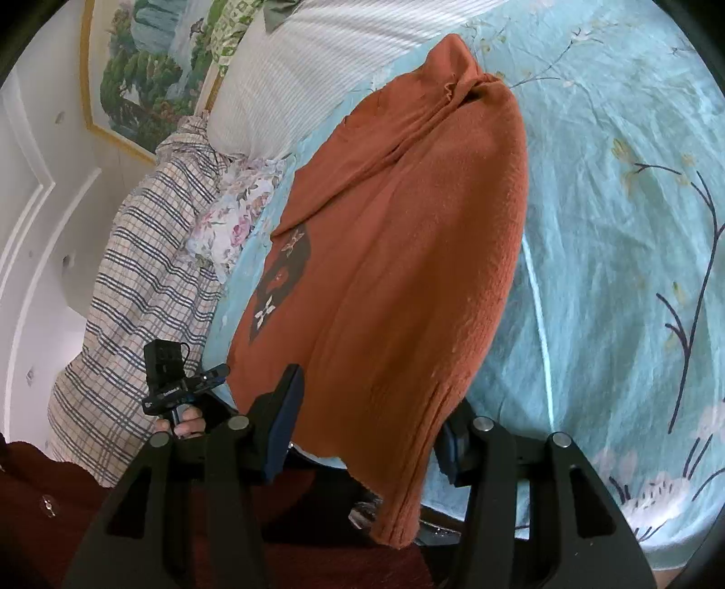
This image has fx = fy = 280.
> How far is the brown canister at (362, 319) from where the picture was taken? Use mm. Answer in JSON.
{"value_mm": null}
> The checked cloth at (136, 272) — depth? Use mm. Answer in JSON.
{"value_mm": 616}
> Where in the image do you see a floral cloth, and how far from the camera (in mm)? Answer in JSON.
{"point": [236, 222], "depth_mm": 783}
